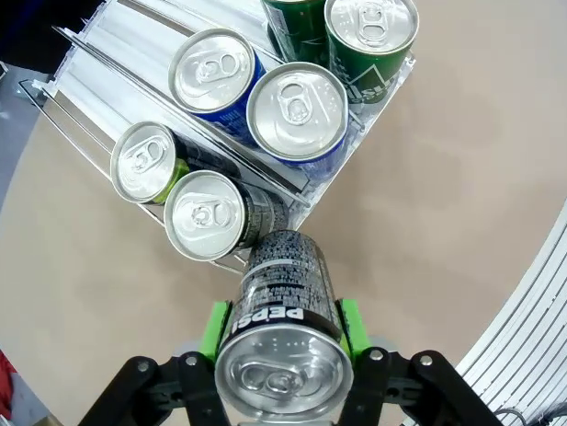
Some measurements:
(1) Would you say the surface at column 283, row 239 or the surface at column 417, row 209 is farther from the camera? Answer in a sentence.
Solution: Comparing the surface at column 283, row 239 with the surface at column 417, row 209, the object at greater depth is the surface at column 417, row 209.
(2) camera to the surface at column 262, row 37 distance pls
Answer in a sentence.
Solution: Measured from the camera, the surface at column 262, row 37 is 298 millimeters away.
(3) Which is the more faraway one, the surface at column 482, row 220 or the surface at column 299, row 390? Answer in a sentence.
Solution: For the surface at column 482, row 220 versus the surface at column 299, row 390, the deeper object is the surface at column 482, row 220.
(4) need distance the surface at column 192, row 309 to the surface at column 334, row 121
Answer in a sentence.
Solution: The segment joining the surface at column 192, row 309 and the surface at column 334, row 121 has a length of 251 millimeters.
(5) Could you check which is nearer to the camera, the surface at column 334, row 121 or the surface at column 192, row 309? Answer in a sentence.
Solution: Of the surface at column 334, row 121 and the surface at column 192, row 309, the lower depth value goes to the surface at column 334, row 121.
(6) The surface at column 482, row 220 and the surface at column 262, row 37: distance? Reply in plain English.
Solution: Straight-line distance, the surface at column 482, row 220 to the surface at column 262, row 37: 281 millimeters.
